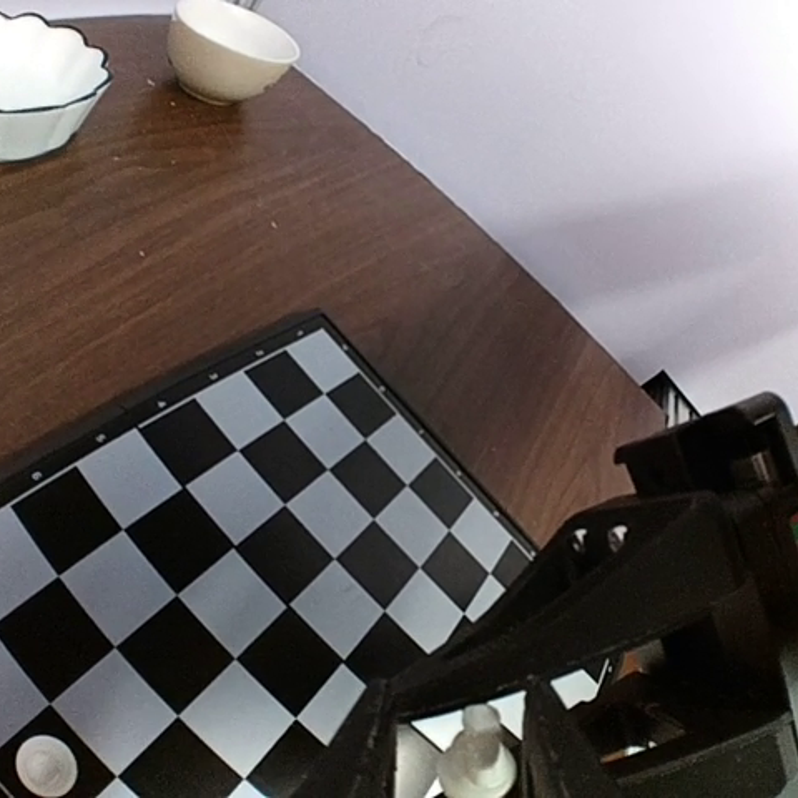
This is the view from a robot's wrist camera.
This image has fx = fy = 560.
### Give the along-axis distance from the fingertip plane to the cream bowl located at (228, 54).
0.351 metres

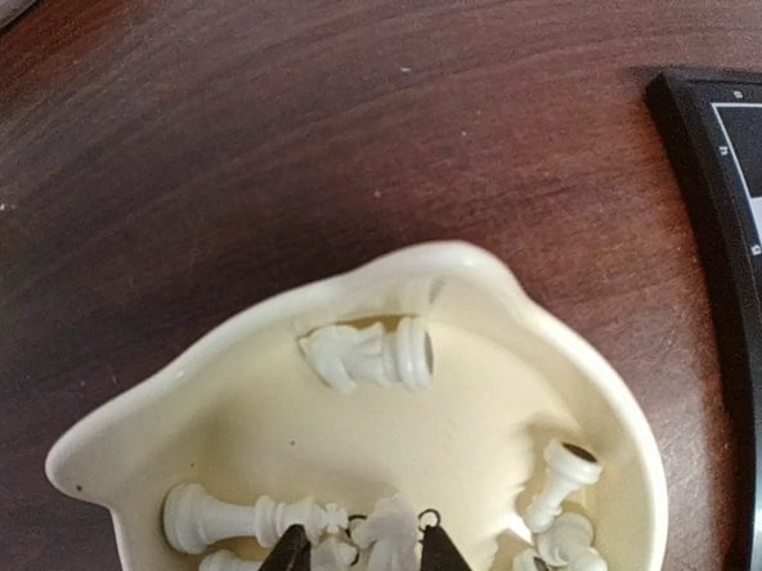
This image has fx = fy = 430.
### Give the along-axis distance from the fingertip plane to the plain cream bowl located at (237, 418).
0.026 metres

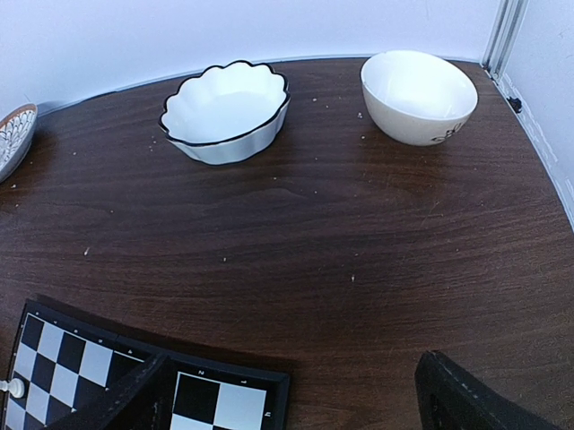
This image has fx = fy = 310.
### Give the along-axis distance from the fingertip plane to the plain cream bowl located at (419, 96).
0.267 metres

